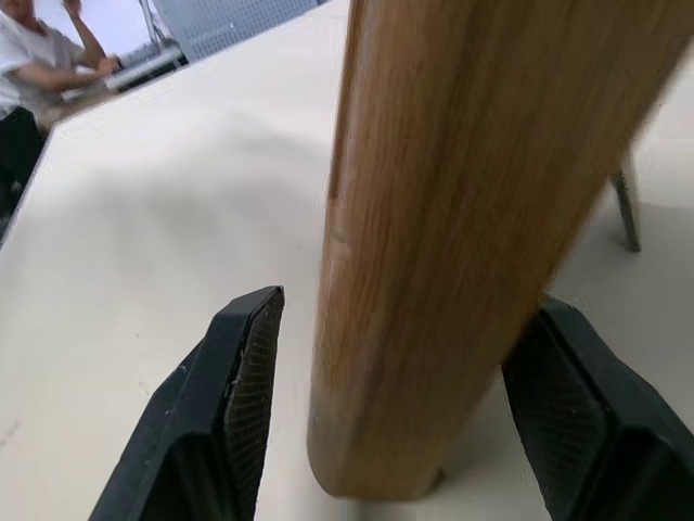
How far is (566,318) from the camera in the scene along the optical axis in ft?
0.25

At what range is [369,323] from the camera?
0.219ft

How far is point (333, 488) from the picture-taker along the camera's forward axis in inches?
3.88

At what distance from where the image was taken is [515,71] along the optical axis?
0.05 meters

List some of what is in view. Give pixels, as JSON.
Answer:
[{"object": "thin metal leg", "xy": [624, 206]}, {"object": "seated person", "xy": [31, 76]}]

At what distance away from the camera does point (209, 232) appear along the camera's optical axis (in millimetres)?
217

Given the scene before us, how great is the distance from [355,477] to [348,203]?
62 mm

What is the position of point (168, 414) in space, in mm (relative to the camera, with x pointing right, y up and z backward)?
(-25, -22, -61)

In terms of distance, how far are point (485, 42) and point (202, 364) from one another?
6.0 cm

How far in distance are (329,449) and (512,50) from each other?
80 millimetres

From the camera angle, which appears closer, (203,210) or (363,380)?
(363,380)

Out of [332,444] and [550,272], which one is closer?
[550,272]

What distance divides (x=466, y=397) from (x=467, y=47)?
55 mm

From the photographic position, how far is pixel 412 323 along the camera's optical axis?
0.212 feet

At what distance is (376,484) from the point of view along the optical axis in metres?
0.09

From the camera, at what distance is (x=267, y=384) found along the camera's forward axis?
0.08 meters

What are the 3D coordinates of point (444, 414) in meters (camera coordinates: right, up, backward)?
(0.018, -0.027, -0.077)
